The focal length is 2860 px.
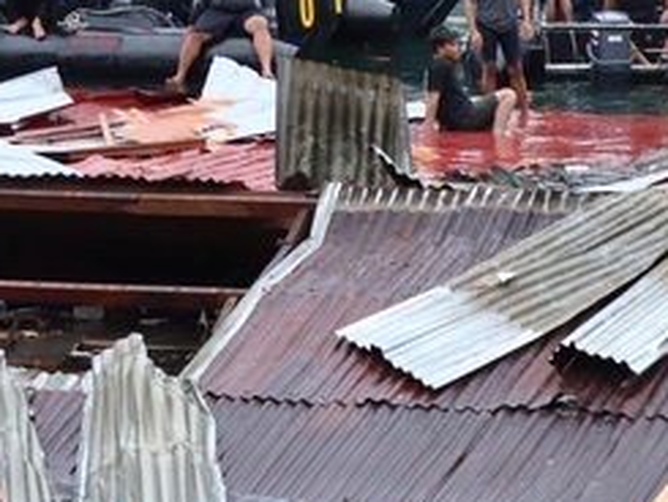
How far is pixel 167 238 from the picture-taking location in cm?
1680

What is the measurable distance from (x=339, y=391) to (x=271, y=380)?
1.27 ft

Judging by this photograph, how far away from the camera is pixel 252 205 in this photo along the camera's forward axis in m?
16.0

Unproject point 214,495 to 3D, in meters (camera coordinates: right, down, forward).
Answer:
(-0.55, 1.12, 13.08)

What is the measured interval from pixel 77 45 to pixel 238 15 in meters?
1.88

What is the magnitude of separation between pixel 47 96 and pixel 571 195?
28.7 feet

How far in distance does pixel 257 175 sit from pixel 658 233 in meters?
5.63

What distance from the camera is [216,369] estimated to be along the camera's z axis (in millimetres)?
14203

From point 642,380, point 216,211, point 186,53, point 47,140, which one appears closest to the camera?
point 642,380

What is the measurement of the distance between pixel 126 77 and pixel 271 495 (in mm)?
13909

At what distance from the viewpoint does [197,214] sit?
52.9 feet

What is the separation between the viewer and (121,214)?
16539 millimetres

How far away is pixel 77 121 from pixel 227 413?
9255 millimetres

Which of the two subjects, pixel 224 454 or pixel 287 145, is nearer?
pixel 224 454

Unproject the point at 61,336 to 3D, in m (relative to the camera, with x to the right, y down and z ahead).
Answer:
(-1.60, 0.51, 16.78)

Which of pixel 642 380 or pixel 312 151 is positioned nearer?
pixel 642 380

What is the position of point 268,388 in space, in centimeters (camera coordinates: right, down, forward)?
(-32, 67, 1400)

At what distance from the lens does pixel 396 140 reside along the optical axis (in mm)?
16948

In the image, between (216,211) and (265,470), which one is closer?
(265,470)

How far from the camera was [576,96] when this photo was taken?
26148 millimetres

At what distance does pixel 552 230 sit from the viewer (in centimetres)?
1461

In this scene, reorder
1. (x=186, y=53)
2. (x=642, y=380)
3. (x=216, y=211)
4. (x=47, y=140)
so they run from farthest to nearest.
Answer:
(x=186, y=53) > (x=47, y=140) > (x=216, y=211) > (x=642, y=380)

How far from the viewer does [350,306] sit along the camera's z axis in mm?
14588
